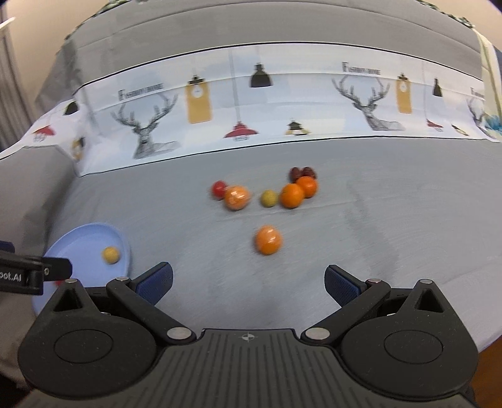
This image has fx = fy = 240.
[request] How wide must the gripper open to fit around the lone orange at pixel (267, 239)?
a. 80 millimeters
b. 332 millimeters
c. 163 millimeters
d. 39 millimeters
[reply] d.
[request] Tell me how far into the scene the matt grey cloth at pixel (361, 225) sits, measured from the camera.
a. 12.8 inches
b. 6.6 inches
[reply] a.
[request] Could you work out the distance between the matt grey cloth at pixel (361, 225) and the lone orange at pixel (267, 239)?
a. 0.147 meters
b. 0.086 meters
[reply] a.
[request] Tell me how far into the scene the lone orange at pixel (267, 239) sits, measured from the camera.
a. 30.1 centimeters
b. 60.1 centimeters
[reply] a.
